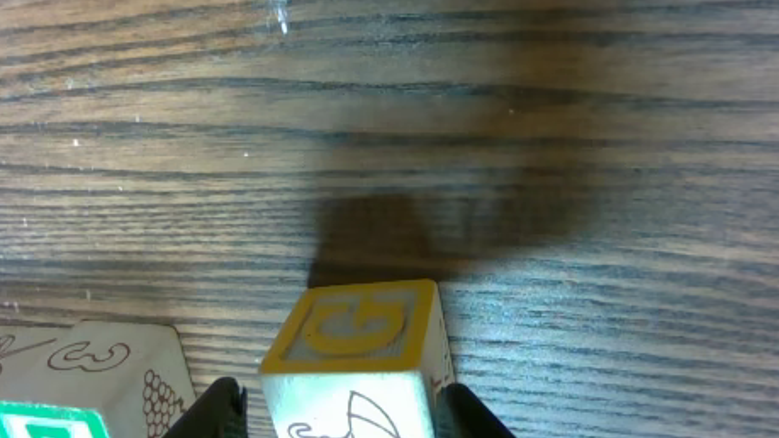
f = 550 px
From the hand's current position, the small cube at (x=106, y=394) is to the left.
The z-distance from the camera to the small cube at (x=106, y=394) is 5 in.
